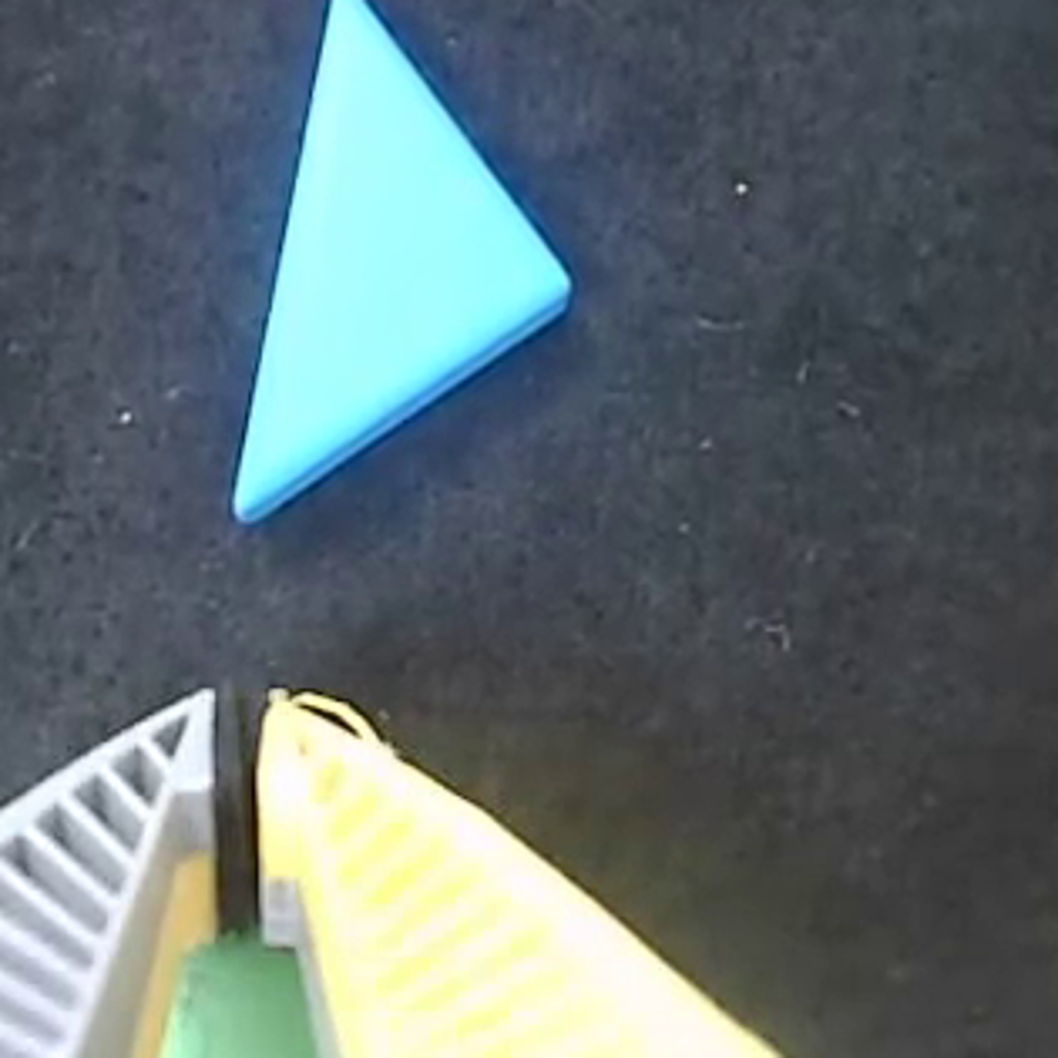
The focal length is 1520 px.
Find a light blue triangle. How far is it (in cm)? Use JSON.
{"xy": [384, 256], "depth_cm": 12.6}
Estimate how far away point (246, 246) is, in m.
0.136
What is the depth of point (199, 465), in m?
0.135
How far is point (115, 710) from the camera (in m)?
0.134
